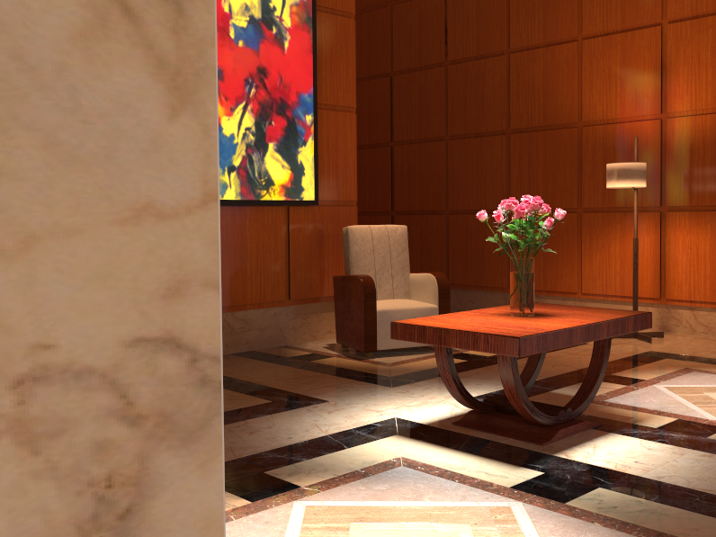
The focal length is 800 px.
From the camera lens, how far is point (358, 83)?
31.3 ft

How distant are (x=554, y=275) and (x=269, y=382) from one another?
375 centimetres

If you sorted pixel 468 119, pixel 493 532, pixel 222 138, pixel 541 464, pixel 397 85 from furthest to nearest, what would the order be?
pixel 397 85
pixel 468 119
pixel 222 138
pixel 541 464
pixel 493 532

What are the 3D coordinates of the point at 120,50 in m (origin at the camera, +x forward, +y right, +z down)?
(0.26, -0.08, -0.07)

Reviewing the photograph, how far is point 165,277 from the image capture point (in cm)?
27

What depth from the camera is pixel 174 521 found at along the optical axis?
0.92 feet

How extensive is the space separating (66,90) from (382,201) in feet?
30.0

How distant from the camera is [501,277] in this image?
26.9 ft

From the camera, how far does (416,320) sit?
382 cm

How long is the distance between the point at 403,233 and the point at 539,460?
3249mm

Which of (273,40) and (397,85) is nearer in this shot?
(273,40)

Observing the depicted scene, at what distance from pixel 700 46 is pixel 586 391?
4.00 meters

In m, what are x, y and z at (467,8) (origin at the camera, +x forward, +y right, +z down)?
(8.33, 1.14, -2.73)

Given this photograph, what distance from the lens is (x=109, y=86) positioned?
26 centimetres

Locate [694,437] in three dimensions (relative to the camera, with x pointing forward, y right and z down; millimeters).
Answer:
(3734, 1549, 777)

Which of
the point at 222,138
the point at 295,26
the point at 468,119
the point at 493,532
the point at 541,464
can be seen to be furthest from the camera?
the point at 468,119

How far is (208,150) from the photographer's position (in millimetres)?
282

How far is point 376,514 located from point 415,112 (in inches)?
263

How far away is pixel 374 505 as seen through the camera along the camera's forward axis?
2.87 metres

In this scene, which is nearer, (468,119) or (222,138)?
(222,138)

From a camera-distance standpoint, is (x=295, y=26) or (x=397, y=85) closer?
(x=295, y=26)

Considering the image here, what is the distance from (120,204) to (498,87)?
8.19m

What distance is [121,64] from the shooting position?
0.26 meters
